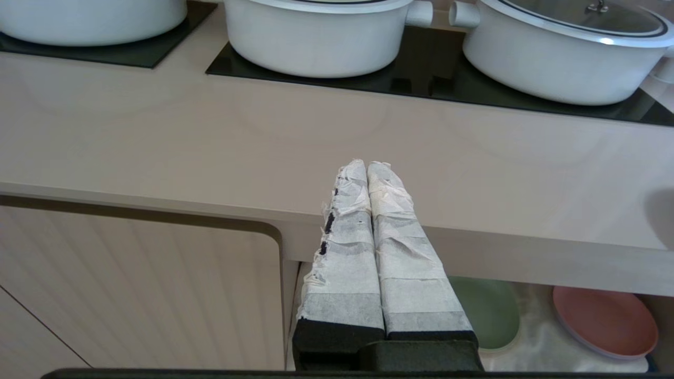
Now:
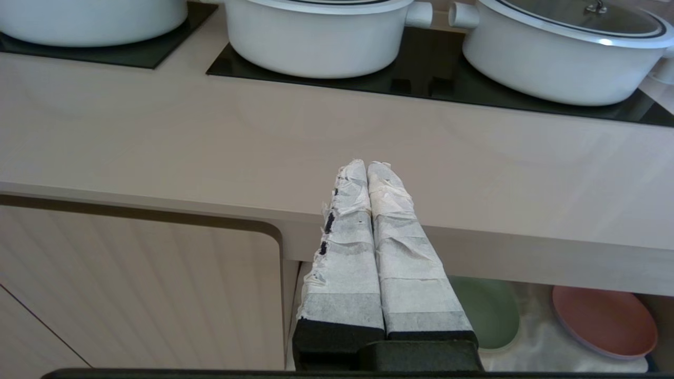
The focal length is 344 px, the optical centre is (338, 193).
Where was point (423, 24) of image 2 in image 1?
[423, 23]
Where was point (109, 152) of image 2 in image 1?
[108, 152]
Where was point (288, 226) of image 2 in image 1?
[288, 227]
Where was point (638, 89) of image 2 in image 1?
[639, 89]
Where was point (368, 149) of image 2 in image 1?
[367, 148]
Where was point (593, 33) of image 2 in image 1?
[594, 32]
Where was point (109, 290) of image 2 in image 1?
[108, 291]
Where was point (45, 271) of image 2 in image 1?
[44, 271]
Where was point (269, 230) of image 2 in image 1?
[268, 230]
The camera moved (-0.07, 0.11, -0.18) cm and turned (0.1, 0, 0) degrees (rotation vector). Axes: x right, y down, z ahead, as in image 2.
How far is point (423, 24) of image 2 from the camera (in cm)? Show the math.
Match in image 1: (423, 23)
Lens distortion: small
Corrected for the turn = (423, 23) rotated by (-0.1, 0, 0) degrees = (423, 24)
Parallax in x = 423 - 423 = 0 px, too small to triangulate
Depth ~ 58.3 cm
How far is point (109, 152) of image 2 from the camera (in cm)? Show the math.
Match in image 1: (108, 152)
Lens distortion: small
Corrected for the turn = (108, 152) rotated by (-0.1, 0, 0) degrees = (108, 153)
Parallax in x = 108 - 109 = -1 px, too small to triangulate
Depth ~ 37.7 cm
